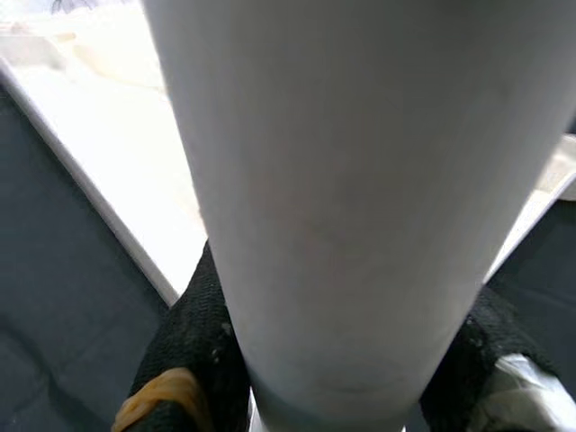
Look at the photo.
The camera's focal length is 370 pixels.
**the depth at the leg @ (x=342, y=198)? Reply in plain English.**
Along the camera's viewing axis, the leg @ (x=342, y=198) is 43 mm out.

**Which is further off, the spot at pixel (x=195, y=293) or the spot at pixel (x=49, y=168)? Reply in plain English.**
Comparing how far the spot at pixel (x=195, y=293) and the spot at pixel (x=49, y=168) are from the camera, the farther is the spot at pixel (x=49, y=168).

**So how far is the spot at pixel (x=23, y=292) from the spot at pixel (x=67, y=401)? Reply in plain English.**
The 3D distance between the spot at pixel (x=23, y=292) and the spot at pixel (x=67, y=401) comes to 78 mm.

